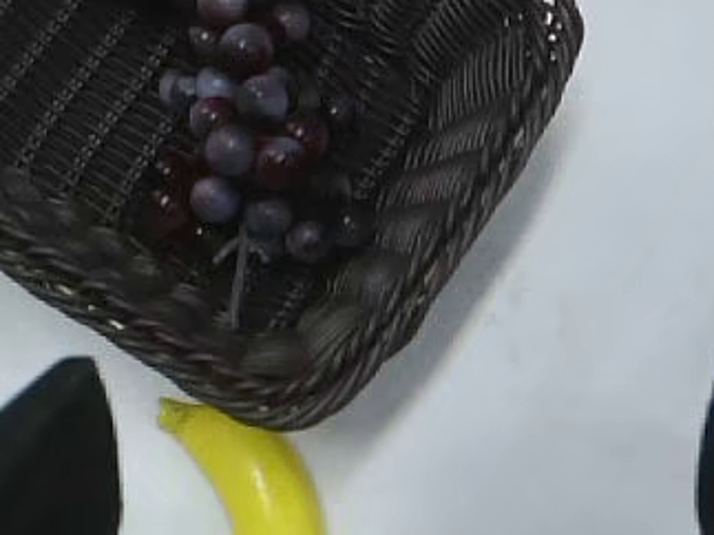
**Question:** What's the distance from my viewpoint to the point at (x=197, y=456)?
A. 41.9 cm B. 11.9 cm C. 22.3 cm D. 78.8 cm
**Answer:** A

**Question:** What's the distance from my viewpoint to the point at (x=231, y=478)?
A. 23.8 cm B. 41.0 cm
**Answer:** B

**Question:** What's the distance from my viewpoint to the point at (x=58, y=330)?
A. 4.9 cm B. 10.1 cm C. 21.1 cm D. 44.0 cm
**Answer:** D

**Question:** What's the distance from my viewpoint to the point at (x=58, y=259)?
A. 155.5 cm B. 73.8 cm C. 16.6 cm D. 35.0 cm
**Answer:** D

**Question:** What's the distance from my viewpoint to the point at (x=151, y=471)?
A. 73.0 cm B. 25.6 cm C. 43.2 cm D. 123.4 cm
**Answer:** C

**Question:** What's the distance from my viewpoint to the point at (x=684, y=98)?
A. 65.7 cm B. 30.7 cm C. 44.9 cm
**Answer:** C

